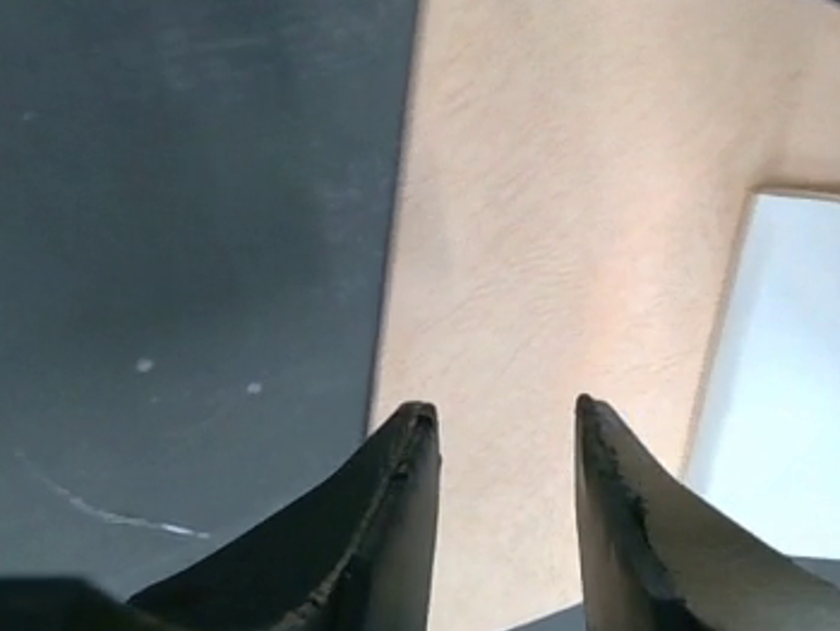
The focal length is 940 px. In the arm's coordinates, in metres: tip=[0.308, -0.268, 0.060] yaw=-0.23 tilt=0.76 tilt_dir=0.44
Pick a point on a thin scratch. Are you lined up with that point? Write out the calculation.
Thin scratch: pixel (87, 507)
Going straight down, the gripper lands at: (370, 328)
Offset right in the picture: about -0.056 m
Offset up in the picture: about -0.018 m
Picture right, in the arm's axes = (cos(yaw), sin(yaw)) = (cos(-0.23), sin(-0.23)) = (0.974, -0.228)
Picture up, in the arm's axes = (-sin(yaw), cos(yaw)) = (0.228, 0.974)
Move = offset right * picture right + offset up * picture up = -0.056 * (0.974, -0.228) + (-0.018) * (0.228, 0.974) = (-0.059, -0.005) m
New position = tip + move = (0.308, -0.268) + (-0.059, -0.005) = (0.249, -0.273) m
Distance to move = sqrt((-0.059)^2 + (-0.005)^2) = 0.059 m
Lined up (within 0.02 m)? 0.059 >= 0.02, so no
